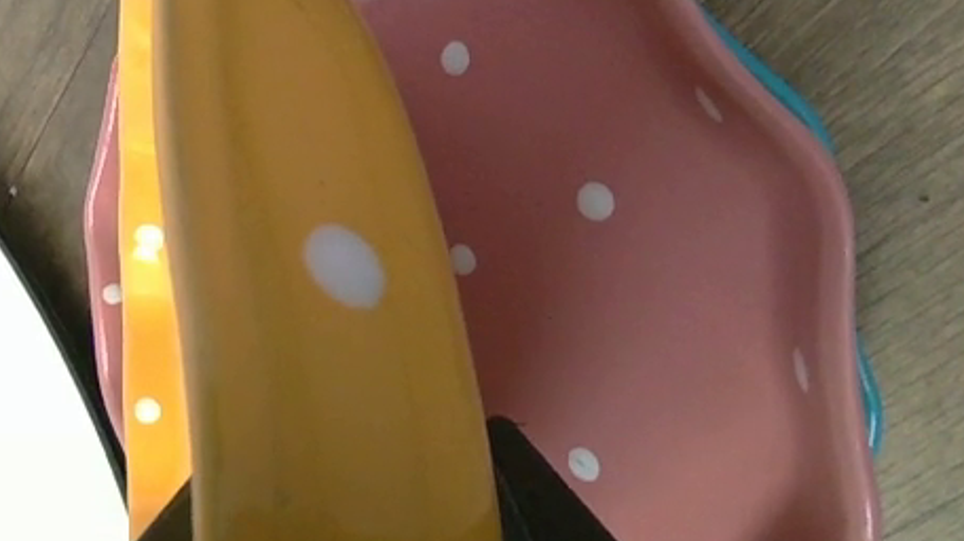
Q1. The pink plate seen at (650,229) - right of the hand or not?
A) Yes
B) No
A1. A

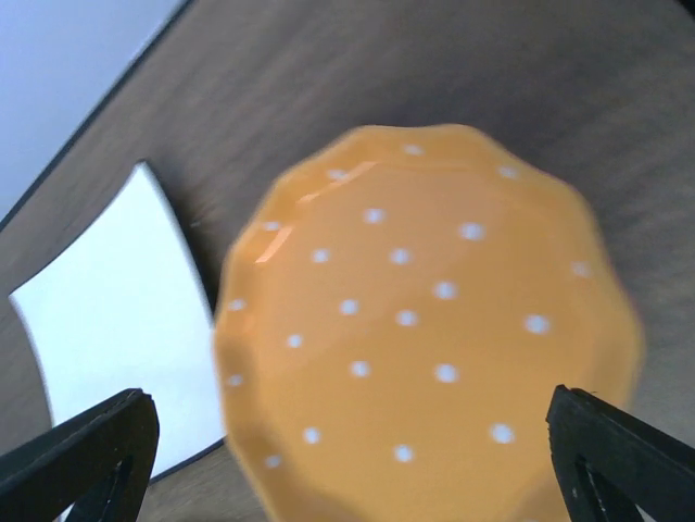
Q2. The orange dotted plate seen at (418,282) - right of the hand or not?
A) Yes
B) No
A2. A

